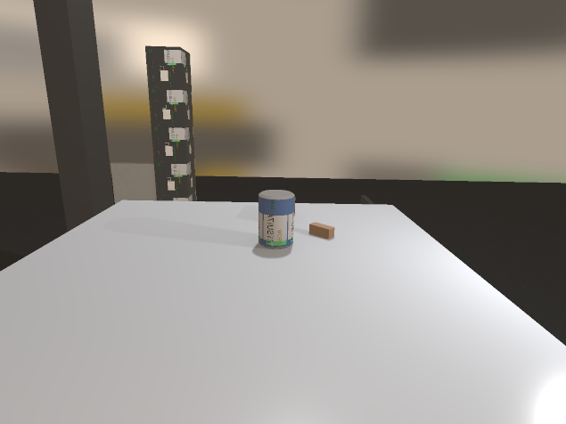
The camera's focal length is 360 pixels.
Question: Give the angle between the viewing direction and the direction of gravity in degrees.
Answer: 74

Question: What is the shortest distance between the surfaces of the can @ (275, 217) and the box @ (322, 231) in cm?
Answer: 6.4

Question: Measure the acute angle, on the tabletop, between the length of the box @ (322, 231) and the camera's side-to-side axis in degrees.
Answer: 42

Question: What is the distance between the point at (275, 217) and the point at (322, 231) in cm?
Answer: 14.0

